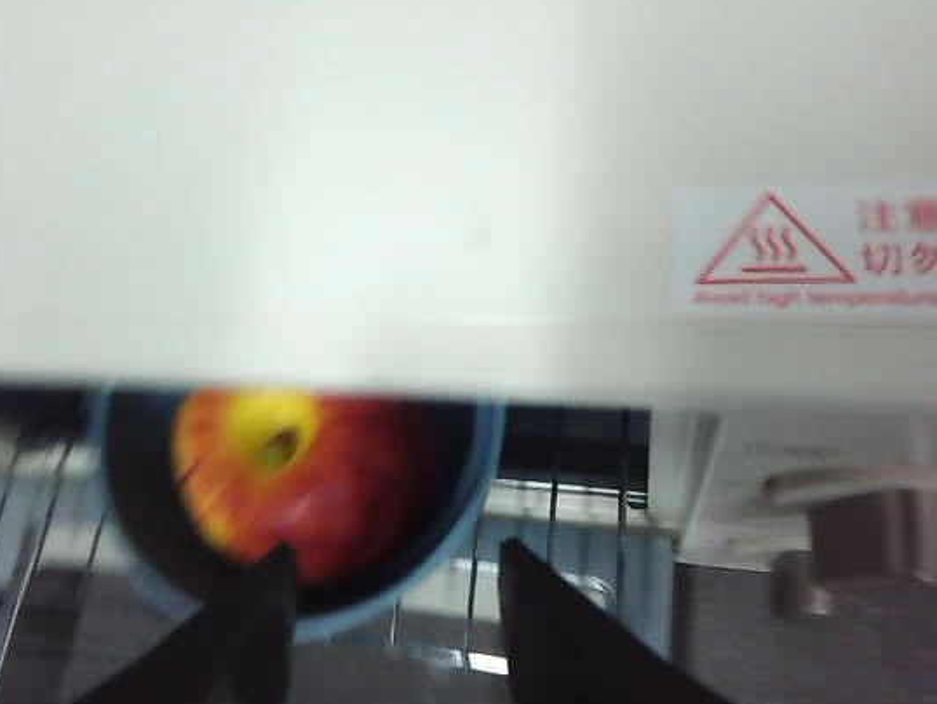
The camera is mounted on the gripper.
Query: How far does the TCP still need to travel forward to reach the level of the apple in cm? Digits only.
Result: 8.5
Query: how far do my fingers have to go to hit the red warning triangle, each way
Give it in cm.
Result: right 5.4; up 4.9; forward 0.8
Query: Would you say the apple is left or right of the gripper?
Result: left
